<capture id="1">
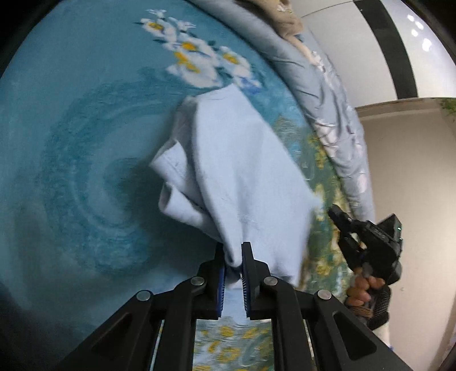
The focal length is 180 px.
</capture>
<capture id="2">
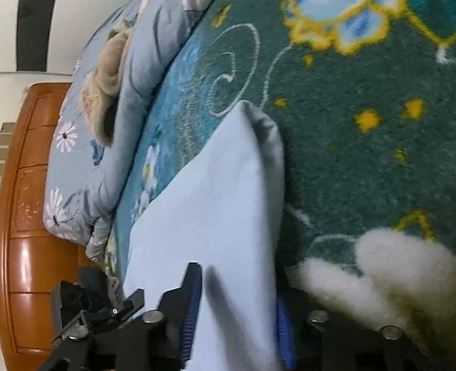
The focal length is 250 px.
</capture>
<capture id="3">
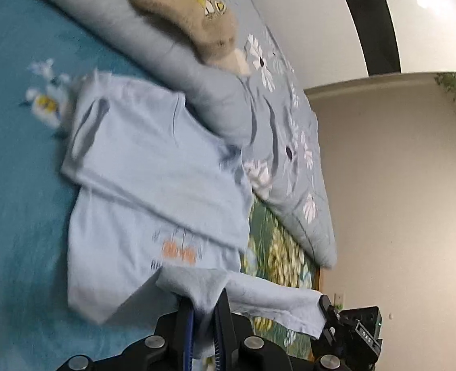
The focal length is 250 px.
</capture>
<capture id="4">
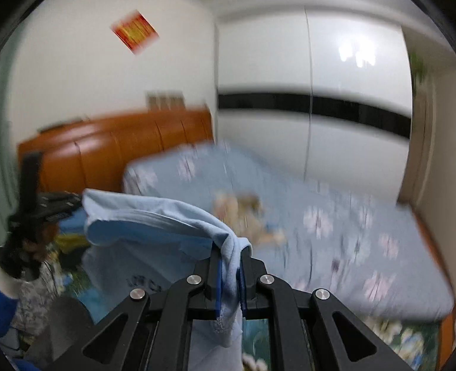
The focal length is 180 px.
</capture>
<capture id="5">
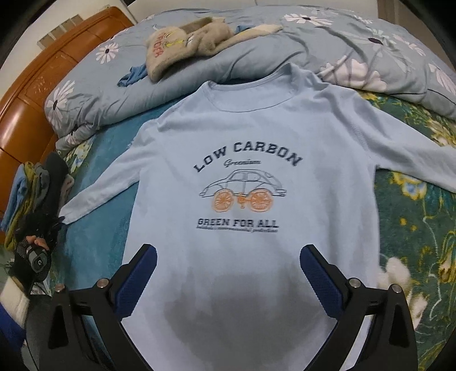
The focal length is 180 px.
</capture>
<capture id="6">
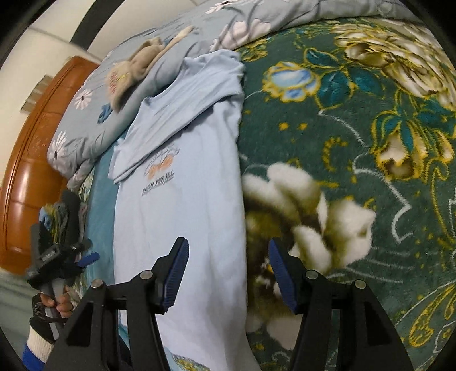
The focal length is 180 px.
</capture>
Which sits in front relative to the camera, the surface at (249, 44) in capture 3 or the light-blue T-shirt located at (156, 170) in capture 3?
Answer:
the light-blue T-shirt located at (156, 170) in capture 3
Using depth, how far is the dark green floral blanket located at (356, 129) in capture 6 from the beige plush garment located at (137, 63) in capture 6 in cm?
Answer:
51.2 centimetres
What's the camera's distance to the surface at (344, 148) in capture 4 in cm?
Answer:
142.6 centimetres
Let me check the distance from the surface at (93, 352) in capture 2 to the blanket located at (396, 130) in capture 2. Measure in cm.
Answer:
12.9 centimetres
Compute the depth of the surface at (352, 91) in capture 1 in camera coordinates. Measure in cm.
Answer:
111.6 centimetres
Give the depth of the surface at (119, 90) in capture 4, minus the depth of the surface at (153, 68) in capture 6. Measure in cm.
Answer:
74.5 centimetres
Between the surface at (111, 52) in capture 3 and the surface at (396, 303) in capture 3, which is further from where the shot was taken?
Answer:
the surface at (396, 303) in capture 3
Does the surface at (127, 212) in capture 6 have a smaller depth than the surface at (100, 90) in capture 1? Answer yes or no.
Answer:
no
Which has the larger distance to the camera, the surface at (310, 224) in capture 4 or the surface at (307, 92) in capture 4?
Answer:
the surface at (307, 92) in capture 4
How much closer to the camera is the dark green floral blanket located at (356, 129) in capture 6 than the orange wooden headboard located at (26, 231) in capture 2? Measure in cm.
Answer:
78.6 centimetres
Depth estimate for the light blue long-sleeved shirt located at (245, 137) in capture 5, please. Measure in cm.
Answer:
22.3 centimetres
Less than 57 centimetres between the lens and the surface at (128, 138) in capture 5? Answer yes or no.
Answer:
yes
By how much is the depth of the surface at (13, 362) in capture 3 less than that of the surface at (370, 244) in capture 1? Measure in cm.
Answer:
7.7 centimetres
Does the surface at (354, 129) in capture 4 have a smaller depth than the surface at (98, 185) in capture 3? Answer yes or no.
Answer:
no
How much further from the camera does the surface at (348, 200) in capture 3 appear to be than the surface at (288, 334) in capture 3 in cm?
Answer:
145.3 centimetres
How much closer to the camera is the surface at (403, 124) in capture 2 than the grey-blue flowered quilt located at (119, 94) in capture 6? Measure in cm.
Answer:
30.3 centimetres
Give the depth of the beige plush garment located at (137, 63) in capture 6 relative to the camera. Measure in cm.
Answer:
32.2 centimetres
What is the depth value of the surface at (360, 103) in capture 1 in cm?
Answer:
117.0 centimetres
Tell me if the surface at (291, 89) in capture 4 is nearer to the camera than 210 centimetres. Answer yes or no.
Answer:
yes
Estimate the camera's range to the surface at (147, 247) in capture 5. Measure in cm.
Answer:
10.0 centimetres
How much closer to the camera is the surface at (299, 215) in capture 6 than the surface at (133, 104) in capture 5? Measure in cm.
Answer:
22.4 centimetres
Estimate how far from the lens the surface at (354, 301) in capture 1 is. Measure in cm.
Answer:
17.9 centimetres
